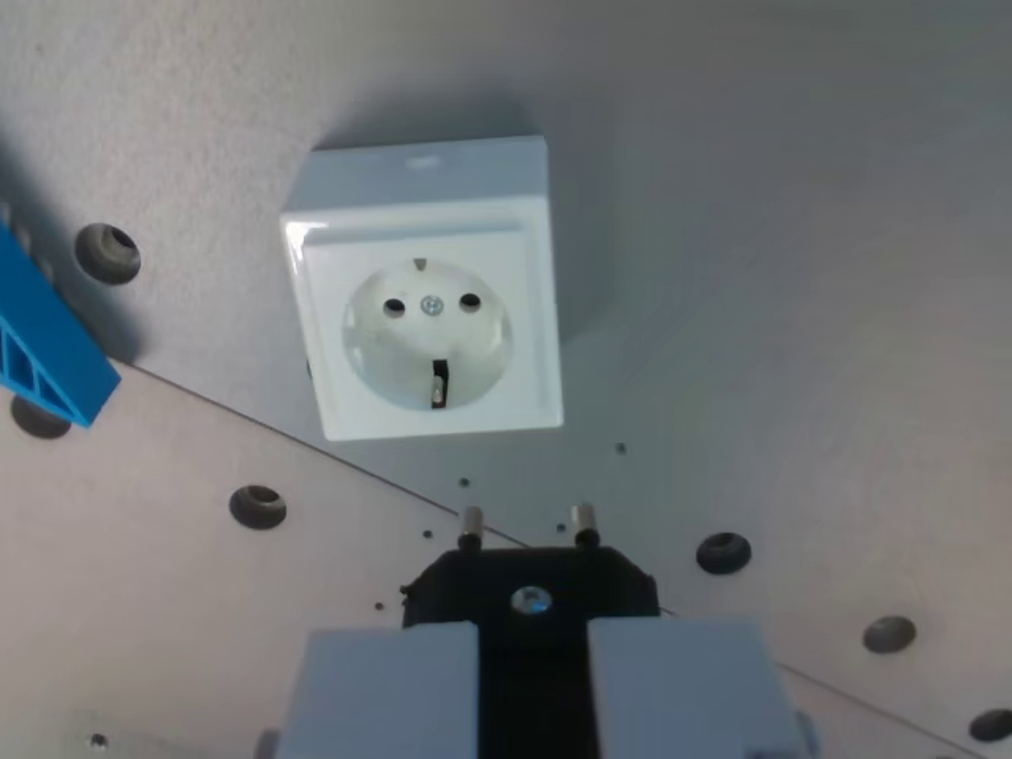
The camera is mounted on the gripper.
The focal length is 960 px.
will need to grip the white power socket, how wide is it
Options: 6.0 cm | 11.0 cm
6.0 cm
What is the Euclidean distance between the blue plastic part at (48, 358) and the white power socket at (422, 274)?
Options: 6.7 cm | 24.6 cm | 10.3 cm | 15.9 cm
10.3 cm
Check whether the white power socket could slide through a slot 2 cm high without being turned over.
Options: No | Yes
No
